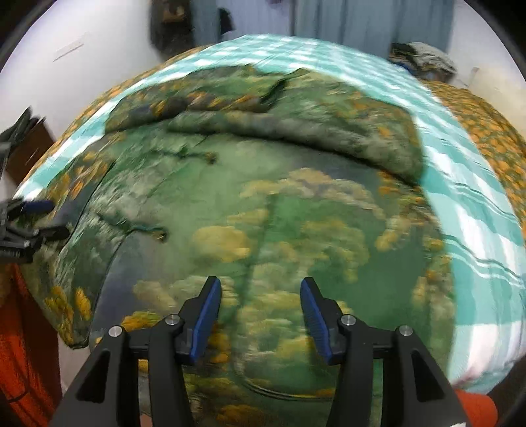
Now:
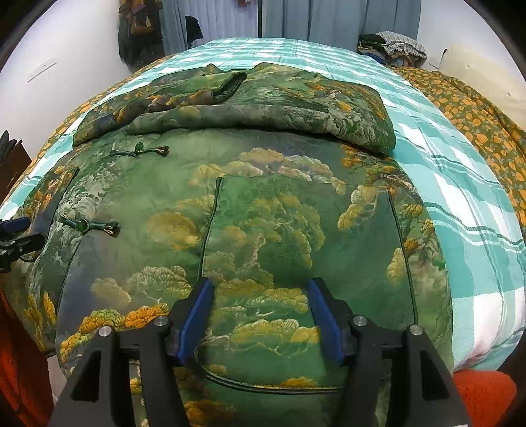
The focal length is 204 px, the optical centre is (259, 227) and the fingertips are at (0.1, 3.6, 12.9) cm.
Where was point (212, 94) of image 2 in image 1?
[259, 101]
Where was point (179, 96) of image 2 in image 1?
[224, 98]
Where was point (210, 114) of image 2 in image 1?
[258, 124]
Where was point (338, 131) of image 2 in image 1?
[379, 159]
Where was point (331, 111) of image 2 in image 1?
[374, 137]
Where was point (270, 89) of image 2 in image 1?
[315, 103]
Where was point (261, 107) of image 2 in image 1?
[310, 125]
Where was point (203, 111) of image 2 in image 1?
[251, 120]
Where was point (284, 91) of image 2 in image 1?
[328, 107]
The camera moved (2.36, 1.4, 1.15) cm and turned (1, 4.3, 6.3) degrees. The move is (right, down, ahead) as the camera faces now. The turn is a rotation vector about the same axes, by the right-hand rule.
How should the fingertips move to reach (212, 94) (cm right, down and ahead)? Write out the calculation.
Match in image 1: (259, 101)
Lens distortion: too large to triangulate
Depth by eye ~ 20.6 cm
Right of the camera ~ -5.7 cm
Down from the camera ~ -16.4 cm
Offset = (right, down, depth) - fingertips = (-5.7, -16.4, 20.6) - (0.1, 3.6, 12.9) = (-5.8, -20.0, 7.7) cm
Between the fingers? no
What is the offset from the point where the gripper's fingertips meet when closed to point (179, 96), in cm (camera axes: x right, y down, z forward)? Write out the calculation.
Match in image 1: (224, 98)
Lens distortion: too large to triangulate
Depth by eye ~ 20.9 cm
Right of the camera ~ -10.4 cm
Down from the camera ~ -17.1 cm
Offset = (right, down, depth) - fingertips = (-10.4, -17.1, 20.9) - (0.1, 3.6, 12.9) = (-10.5, -20.7, 8.0) cm
Between the fingers? no
